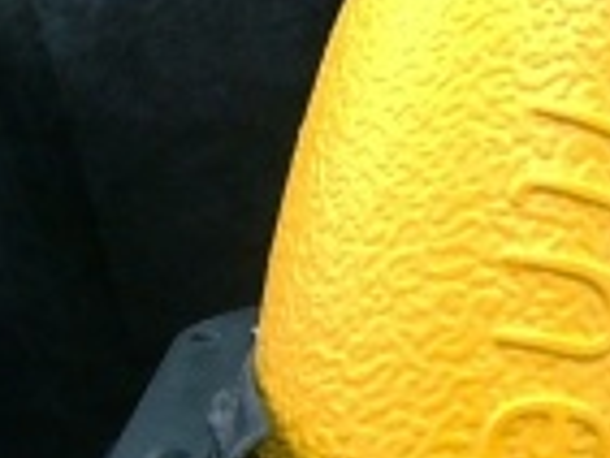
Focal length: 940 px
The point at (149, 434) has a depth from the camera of 8 centimetres.
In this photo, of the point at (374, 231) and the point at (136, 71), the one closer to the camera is the point at (374, 231).
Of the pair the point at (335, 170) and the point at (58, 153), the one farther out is the point at (58, 153).
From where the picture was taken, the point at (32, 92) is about 117 centimetres away.
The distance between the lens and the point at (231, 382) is 9 centimetres.
